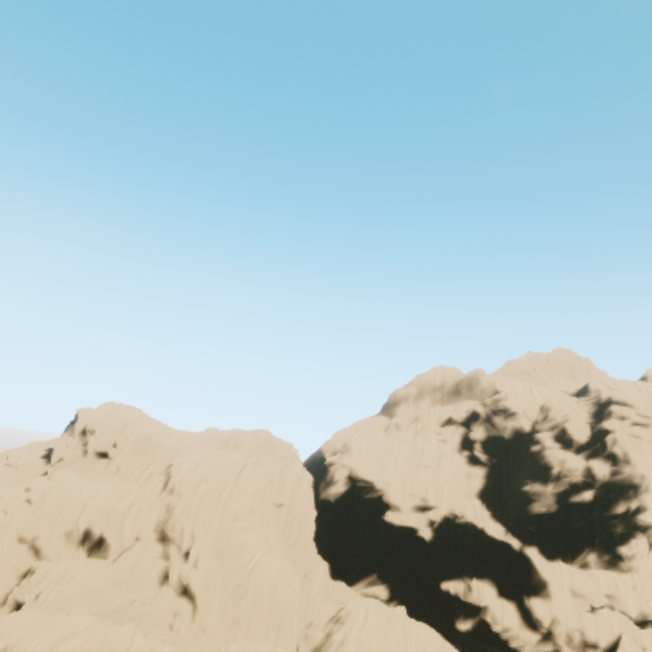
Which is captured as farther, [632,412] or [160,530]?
[632,412]

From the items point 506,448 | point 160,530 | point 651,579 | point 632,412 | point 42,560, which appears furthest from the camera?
point 506,448

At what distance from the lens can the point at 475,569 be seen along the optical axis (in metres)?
54.5

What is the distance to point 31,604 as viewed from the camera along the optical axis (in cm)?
3653

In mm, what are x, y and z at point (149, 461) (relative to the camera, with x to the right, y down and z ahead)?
(-18951, 14449, 54069)

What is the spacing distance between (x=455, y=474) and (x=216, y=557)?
2971 cm

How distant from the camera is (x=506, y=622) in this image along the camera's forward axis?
49.9 m

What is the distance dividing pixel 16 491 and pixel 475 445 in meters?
48.8

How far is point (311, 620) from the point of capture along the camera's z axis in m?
49.1

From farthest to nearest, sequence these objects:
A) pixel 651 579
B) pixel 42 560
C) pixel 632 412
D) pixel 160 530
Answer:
pixel 632 412 → pixel 651 579 → pixel 160 530 → pixel 42 560

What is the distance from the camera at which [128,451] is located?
55.4 meters

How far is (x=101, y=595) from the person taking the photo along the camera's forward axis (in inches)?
1516

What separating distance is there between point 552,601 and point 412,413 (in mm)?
26392

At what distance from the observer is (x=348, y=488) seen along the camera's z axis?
61.5 meters

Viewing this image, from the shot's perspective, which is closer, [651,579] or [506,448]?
[651,579]

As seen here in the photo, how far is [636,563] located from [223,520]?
3806cm

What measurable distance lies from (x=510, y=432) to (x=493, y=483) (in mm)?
6192

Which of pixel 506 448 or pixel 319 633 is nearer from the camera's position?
pixel 319 633

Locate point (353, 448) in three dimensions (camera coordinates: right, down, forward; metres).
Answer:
(2.98, 15.12, 64.42)

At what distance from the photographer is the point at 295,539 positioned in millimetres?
57175

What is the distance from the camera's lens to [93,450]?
183 feet

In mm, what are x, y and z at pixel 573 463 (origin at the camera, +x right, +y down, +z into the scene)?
(24312, 13664, 54194)

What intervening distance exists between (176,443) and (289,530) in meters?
15.8
